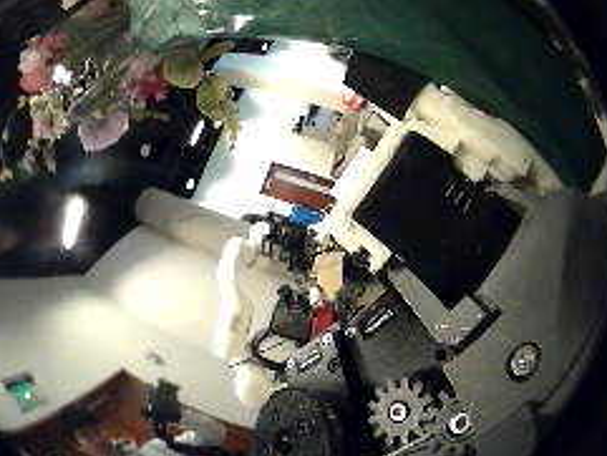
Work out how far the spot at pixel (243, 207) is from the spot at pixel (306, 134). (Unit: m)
about 2.48 meters
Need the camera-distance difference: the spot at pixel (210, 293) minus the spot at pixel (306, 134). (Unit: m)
about -2.47 meters
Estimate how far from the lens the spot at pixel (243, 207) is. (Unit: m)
about 4.24 meters
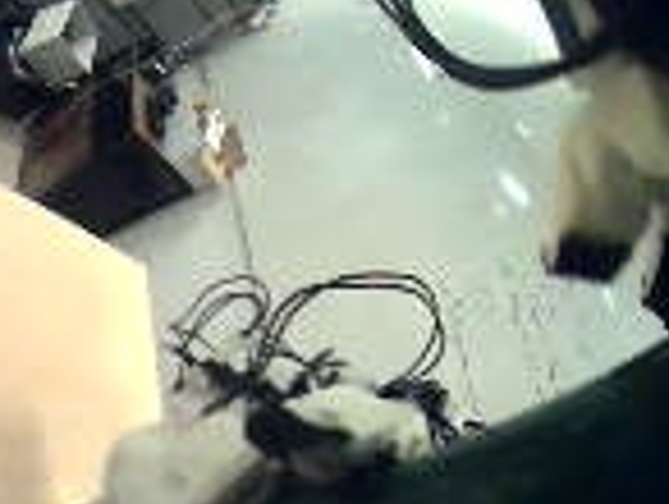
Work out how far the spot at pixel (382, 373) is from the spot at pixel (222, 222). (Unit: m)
about 0.86 meters
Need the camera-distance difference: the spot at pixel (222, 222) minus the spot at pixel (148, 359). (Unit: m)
about 0.75 meters
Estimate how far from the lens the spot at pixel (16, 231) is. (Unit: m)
about 0.44 meters
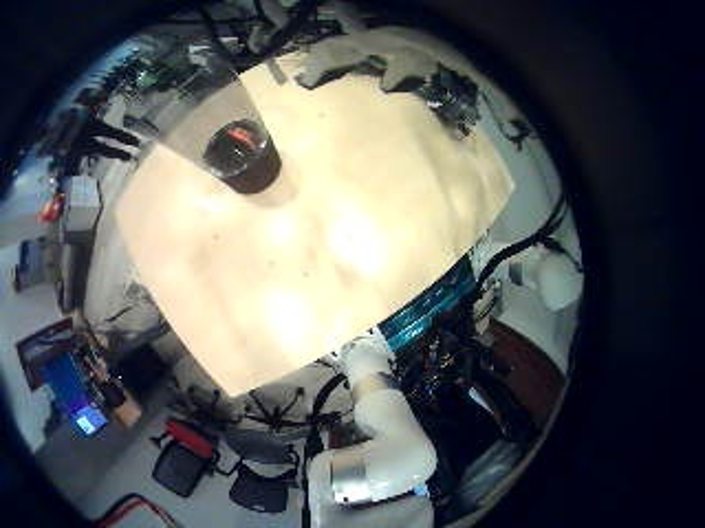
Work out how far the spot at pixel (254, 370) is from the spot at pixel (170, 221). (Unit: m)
about 0.44 meters
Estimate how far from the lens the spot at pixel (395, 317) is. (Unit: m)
about 0.37 meters
